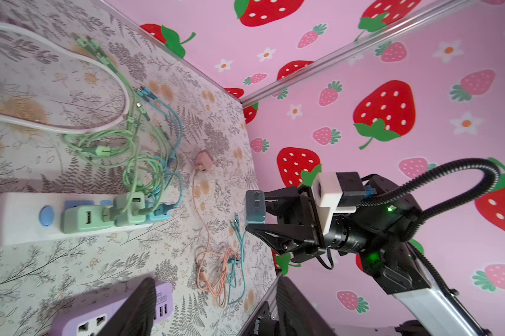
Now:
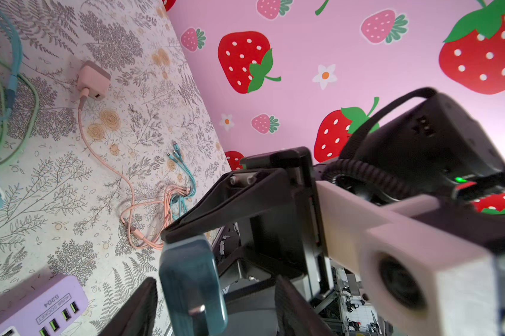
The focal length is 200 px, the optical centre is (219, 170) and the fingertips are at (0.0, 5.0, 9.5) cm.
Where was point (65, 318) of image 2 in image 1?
[160, 313]
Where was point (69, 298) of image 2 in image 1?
[165, 300]
